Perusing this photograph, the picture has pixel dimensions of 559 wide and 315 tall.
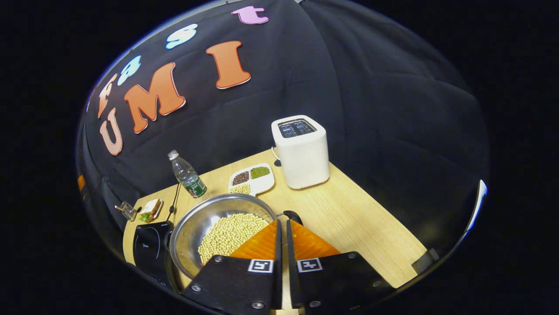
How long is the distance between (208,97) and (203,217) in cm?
52.0

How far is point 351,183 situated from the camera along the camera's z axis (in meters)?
0.322

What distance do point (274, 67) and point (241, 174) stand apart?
545 millimetres

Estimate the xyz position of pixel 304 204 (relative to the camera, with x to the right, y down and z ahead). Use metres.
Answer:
(0.056, 0.114, 0.310)

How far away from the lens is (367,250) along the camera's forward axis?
16.4 centimetres

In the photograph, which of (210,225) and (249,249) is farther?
(210,225)

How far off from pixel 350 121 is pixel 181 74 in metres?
0.856

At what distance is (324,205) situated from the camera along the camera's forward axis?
291 mm

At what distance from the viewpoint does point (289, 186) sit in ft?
1.159

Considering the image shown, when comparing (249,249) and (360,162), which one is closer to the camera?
(249,249)

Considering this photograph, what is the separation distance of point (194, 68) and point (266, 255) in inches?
27.85

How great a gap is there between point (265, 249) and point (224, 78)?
650 mm

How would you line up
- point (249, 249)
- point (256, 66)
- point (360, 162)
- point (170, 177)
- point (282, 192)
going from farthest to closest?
1. point (360, 162)
2. point (170, 177)
3. point (256, 66)
4. point (282, 192)
5. point (249, 249)

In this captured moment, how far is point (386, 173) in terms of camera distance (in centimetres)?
56.0

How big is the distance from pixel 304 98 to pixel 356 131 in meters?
0.330

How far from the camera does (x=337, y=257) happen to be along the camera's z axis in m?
0.064

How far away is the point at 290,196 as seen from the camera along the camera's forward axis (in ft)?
1.123

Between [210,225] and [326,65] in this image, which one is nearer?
[210,225]

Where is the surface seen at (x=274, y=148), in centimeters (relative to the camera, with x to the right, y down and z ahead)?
(-2.6, -6.3, 60.0)

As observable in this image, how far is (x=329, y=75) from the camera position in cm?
55.9

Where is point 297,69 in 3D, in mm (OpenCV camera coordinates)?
(82, -490, 522)

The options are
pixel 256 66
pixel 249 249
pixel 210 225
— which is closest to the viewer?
pixel 249 249

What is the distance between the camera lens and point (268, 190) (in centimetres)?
38.3
